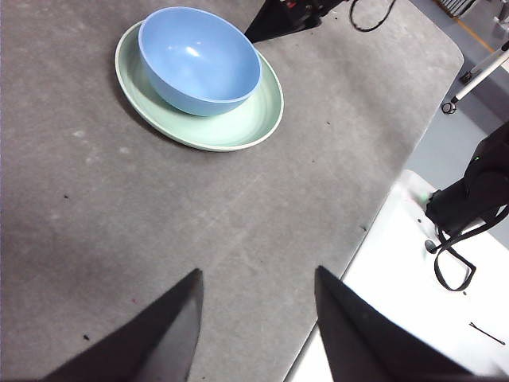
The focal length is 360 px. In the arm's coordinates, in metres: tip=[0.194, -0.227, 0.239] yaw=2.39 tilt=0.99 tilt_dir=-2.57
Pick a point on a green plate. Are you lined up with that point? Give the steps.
Green plate: pixel (250, 123)
Where the gripper would land, going straight down: (169, 370)
Gap right in the image ≈ 0.060 m
Gap up in the image ≈ 0.277 m
Image right, in the arm's axes = (cos(yaw), sin(yaw)) = (cos(2.39), sin(2.39)) = (-0.731, 0.683)
Image up, in the arm's axes = (-sin(yaw), cos(yaw)) = (-0.683, -0.731)
Move = gap right × image right + gap up × image up = 0.060 × (-0.731, 0.683) + 0.277 × (-0.683, -0.731) = (-0.233, -0.162) m
New position = tip + move = (0.194, -0.227) + (-0.233, -0.162) = (-0.039, -0.389) m
Distance to move = √((-0.233)² + (-0.162)²) = 0.284 m
Lined up (within 0.02 m)? 0.284 ≥ 0.02, so no
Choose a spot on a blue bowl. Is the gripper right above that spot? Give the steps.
Blue bowl: pixel (202, 65)
Where the gripper would land, going straight down: (169, 370)
Gap right in the image ≈ -0.008 m (measured in the arm's xy plane; from this camera angle, the point appears right of the landing spot)
Gap up in the image ≈ 0.344 m
Image right, in the arm's axes = (cos(yaw), sin(yaw)) = (cos(2.39), sin(2.39)) = (-0.731, 0.683)
Image up, in the arm's axes = (-sin(yaw), cos(yaw)) = (-0.683, -0.731)
Move = gap right × image right + gap up × image up = -0.008 × (-0.731, 0.683) + 0.344 × (-0.683, -0.731) = (-0.229, -0.257) m
New position = tip + move = (0.194, -0.227) + (-0.229, -0.257) = (-0.035, -0.484) m
Distance to move = √((-0.229)² + (-0.257)²) = 0.344 m
Lined up (within 0.02 m)? 0.344 ≥ 0.02, so no
